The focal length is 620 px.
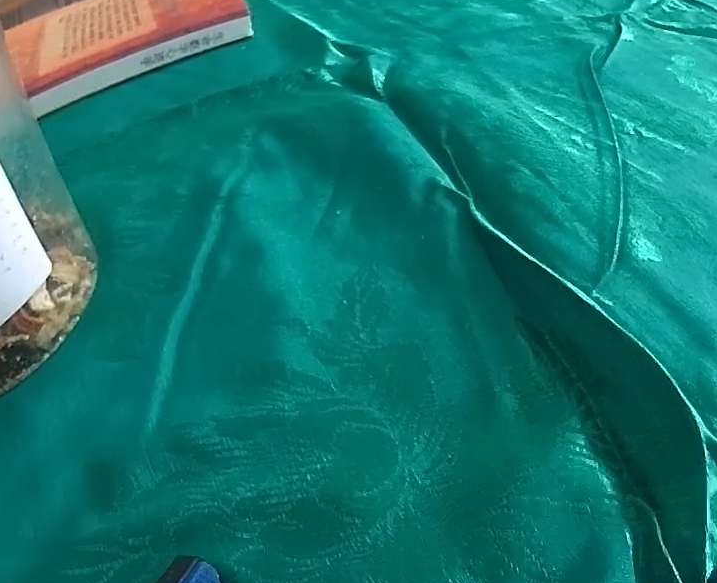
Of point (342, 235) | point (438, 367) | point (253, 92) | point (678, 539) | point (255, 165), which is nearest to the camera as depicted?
point (678, 539)

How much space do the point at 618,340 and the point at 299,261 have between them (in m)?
0.093

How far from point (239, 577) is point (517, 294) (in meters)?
0.098

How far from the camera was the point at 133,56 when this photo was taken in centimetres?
30.5

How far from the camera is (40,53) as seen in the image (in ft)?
1.093

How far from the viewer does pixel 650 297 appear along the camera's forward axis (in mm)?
152

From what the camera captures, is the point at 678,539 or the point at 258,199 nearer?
the point at 678,539

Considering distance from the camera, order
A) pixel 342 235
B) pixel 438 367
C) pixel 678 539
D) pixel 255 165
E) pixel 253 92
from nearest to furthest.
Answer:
pixel 678 539
pixel 438 367
pixel 342 235
pixel 255 165
pixel 253 92

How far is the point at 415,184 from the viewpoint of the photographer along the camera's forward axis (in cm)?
19.8

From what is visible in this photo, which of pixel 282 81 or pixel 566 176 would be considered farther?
pixel 282 81

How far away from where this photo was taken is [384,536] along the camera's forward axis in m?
0.116

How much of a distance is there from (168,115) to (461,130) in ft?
0.447

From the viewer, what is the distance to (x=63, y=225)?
0.573ft

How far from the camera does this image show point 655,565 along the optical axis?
10.0 cm

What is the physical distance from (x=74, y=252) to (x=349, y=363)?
0.097 m

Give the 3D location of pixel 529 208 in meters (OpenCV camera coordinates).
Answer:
(0.051, -0.026, 0.181)

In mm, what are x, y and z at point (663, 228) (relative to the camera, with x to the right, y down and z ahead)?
(91, -22, 172)

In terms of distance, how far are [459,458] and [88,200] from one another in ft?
0.592

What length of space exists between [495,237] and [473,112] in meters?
0.080

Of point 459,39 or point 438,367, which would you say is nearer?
point 438,367

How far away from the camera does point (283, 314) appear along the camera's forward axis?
167 mm

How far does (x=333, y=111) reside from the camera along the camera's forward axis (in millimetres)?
244

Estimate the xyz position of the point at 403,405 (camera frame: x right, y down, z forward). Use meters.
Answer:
(0.010, 0.026, 0.139)
